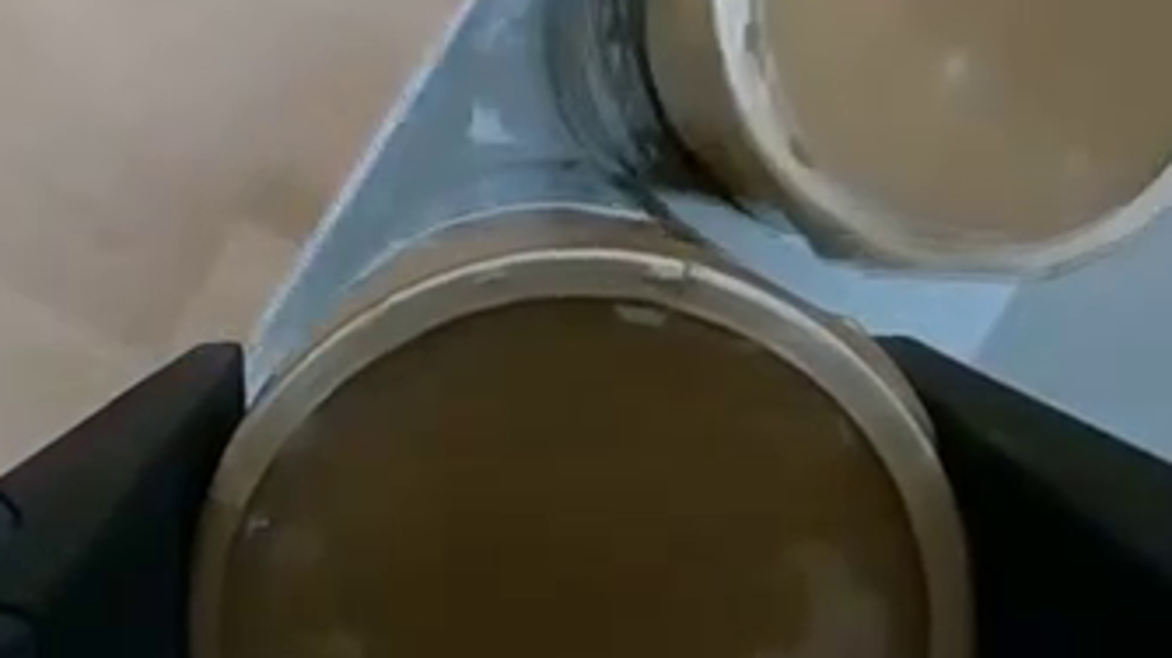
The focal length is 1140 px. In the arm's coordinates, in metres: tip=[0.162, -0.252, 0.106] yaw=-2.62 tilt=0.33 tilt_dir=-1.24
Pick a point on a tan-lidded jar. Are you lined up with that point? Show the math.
Tan-lidded jar: pixel (575, 526)
Spot straight below the gripper: (559, 392)
Gap right in the picture ≈ -0.005 m
Gap up in the picture ≈ -0.002 m
Picture right, in the arm's axes = (cos(yaw), sin(yaw)) = (cos(-2.62), sin(-2.62)) = (-0.867, -0.498)
Picture up, in the arm's axes = (-sin(yaw), cos(yaw)) = (0.498, -0.867)
Move = gap right × picture right + gap up × picture up = -0.005 × (-0.867, -0.498) + (-0.002) × (0.498, -0.867) = (0.003, 0.004) m
Goal = tip + move = (0.162, -0.252) + (0.003, 0.004) = (0.165, -0.248) m
Distance to move = √(0.003² + 0.004²) = 0.005 m
Lined up (within 0.02 m)? 0.005 < 0.02, so yes
